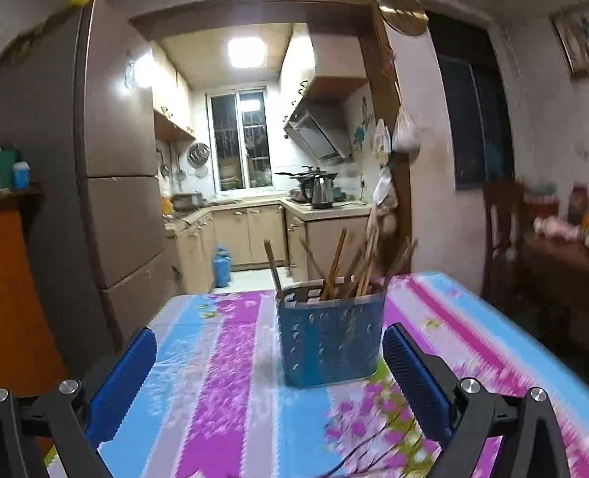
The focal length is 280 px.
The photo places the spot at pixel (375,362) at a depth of 0.39 metres.
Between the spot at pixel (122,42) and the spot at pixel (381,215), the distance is 1.59 metres.
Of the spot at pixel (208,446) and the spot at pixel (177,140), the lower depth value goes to the spot at pixel (208,446).
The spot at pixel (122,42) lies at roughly 0.76 metres from the camera.
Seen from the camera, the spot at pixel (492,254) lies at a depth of 1.65 metres.
